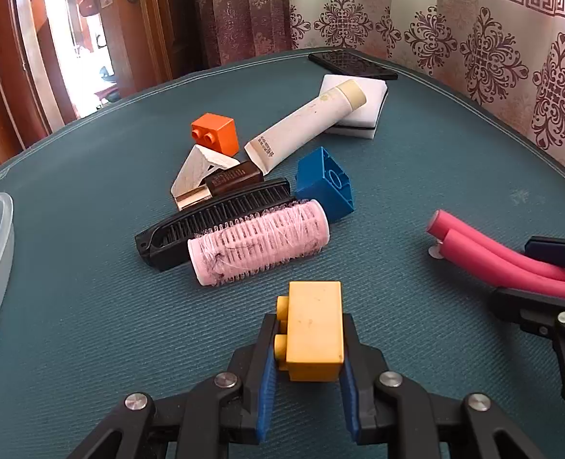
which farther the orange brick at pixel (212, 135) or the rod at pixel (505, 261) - the orange brick
